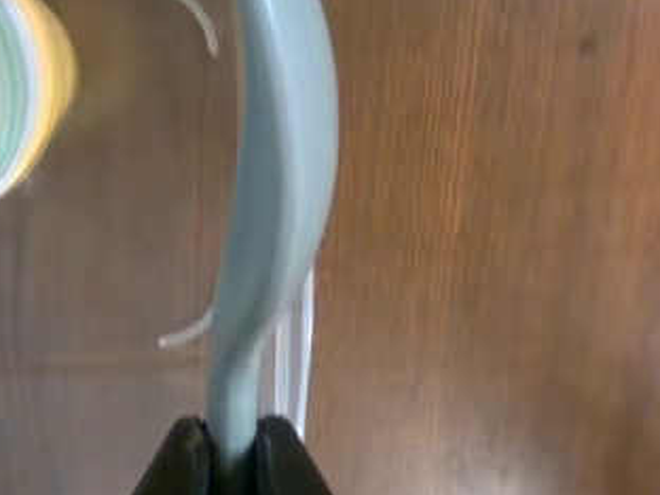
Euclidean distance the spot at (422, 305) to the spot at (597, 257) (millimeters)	74
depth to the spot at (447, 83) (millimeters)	270
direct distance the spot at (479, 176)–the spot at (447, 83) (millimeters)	40
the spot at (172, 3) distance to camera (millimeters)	248
